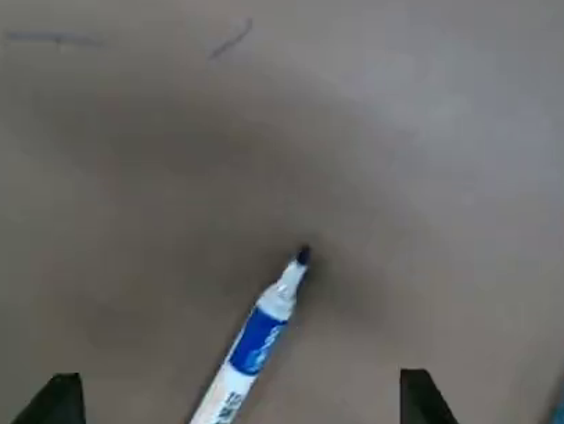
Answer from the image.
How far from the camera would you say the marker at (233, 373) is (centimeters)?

22.6 cm.

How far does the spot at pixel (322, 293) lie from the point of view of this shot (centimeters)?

22.7 cm.

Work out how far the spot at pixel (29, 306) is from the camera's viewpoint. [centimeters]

24.0 cm.

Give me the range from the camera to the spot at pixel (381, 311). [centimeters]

22.6 cm.

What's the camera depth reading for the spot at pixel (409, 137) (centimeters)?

21.2 cm.

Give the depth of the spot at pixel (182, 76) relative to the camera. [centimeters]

21.5 cm.

